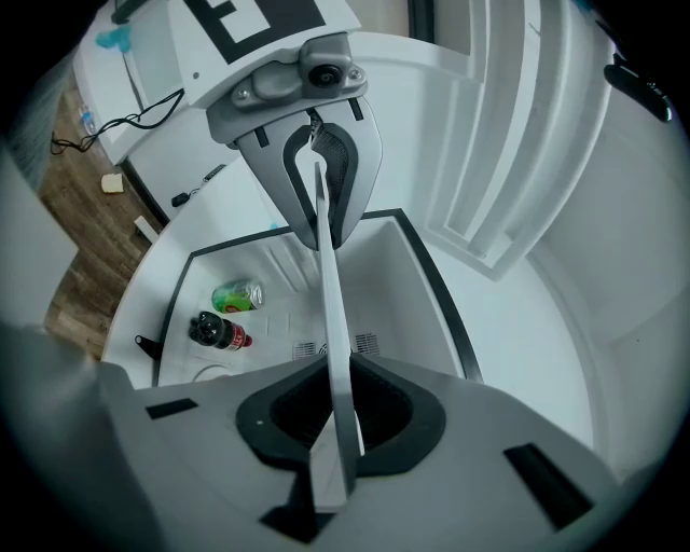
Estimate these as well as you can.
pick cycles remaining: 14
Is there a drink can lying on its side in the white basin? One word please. Yes
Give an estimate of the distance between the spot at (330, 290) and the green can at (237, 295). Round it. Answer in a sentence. The real-world distance between the spot at (330, 290) and the green can at (237, 295) is approximately 28 cm.
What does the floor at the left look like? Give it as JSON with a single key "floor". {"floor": "brown wood-look planks"}
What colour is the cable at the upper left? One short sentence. The cable is black.
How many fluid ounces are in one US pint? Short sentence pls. One US pint is 16 US fluid ounces.
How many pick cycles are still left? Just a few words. 14 pick cycles
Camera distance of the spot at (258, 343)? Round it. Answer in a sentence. The spot at (258, 343) appears at a camera distance of 31 cm.
